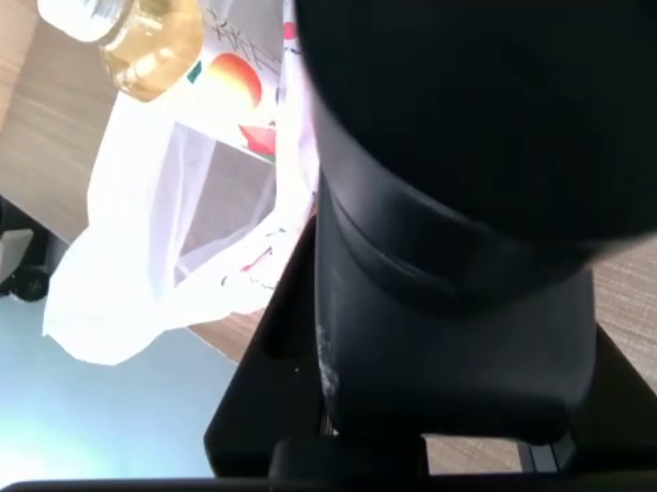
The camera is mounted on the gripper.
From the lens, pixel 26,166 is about 0.614 metres away.
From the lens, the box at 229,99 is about 0.284 metres away.
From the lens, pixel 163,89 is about 0.264 metres away.
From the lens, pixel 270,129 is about 0.312 metres away.
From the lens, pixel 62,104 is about 0.589 metres away.
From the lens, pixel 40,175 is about 0.590 metres away.
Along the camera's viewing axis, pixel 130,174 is 0.356 metres out.
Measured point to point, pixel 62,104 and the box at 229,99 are 0.418 metres apart.
